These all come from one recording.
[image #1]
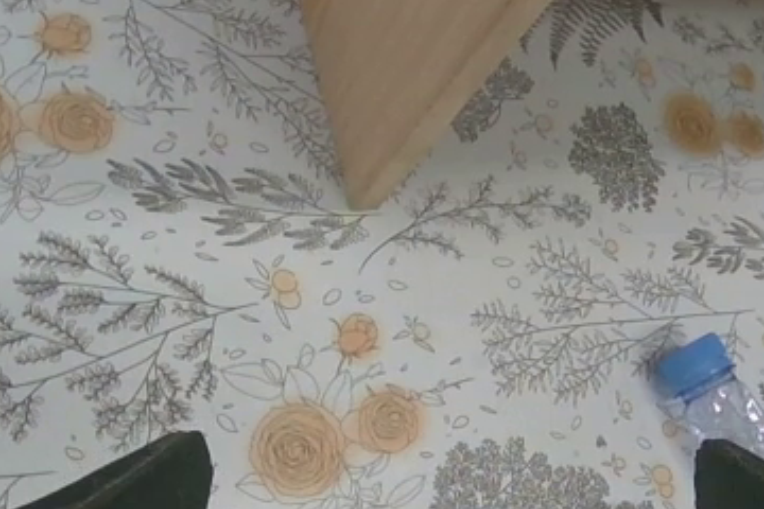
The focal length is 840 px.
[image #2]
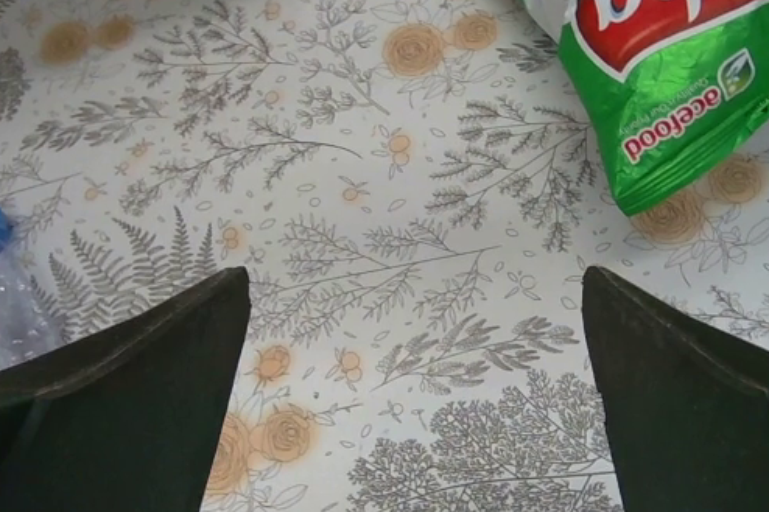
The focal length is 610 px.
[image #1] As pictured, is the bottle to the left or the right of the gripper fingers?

right

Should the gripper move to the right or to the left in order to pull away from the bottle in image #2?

right

